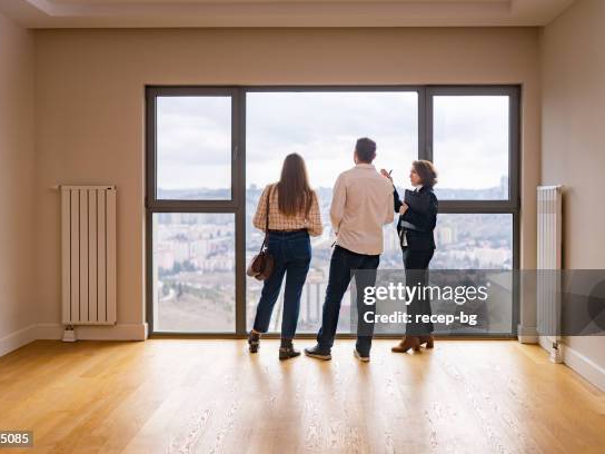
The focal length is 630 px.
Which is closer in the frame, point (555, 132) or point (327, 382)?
point (327, 382)

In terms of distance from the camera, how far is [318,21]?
4.53m

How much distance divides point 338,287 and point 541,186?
1.80m

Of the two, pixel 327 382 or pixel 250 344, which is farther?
pixel 250 344

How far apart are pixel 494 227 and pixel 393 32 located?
167cm

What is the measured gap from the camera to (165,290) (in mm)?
4943

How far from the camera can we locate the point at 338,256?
4.11m

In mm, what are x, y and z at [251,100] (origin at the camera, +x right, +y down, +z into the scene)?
(-393, -981, 4895)

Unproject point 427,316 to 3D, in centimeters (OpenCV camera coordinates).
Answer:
(87, 62, 440)

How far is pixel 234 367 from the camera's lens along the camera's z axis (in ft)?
13.0

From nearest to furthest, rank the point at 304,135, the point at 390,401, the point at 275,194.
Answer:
the point at 390,401
the point at 275,194
the point at 304,135

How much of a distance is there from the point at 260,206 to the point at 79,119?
1.68 metres

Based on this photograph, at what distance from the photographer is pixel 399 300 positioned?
16.1 ft

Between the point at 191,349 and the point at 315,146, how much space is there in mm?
1799

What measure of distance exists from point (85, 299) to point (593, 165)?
3.64 m

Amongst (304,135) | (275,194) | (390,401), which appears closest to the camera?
(390,401)

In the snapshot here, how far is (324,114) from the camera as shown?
4.90m

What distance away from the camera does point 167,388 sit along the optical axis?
349 cm

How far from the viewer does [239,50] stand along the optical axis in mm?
4761

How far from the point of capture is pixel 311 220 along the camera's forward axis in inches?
163

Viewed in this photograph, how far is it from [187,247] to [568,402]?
9.50 ft

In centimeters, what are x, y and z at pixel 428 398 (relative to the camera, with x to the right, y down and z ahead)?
(66, 90, 332)

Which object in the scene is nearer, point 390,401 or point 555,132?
point 390,401
